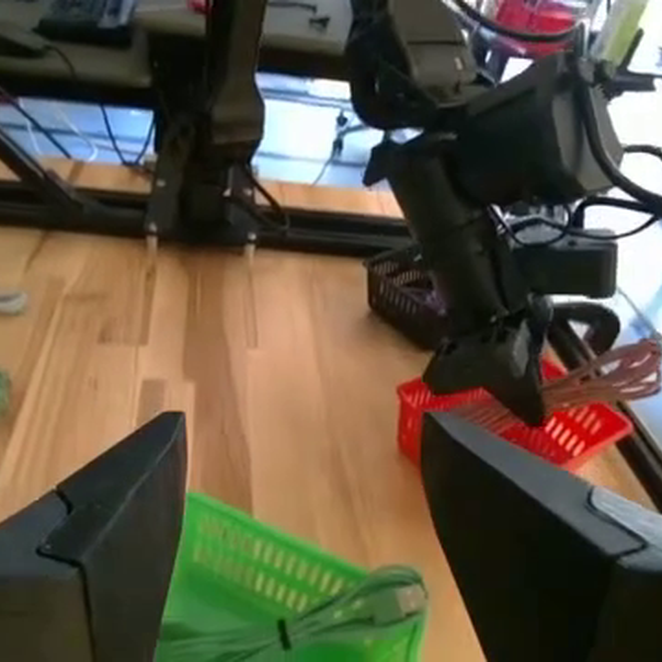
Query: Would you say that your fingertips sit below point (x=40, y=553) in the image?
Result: no
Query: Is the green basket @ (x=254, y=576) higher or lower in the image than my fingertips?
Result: lower
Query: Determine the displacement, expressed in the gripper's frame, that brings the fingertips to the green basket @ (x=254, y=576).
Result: 1.1 cm to the left, then 20.3 cm down, then 18.3 cm forward
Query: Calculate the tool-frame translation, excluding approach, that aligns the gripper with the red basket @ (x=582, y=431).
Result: 24.2 cm to the right, then 17.7 cm down
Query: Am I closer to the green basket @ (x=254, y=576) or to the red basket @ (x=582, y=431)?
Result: the green basket
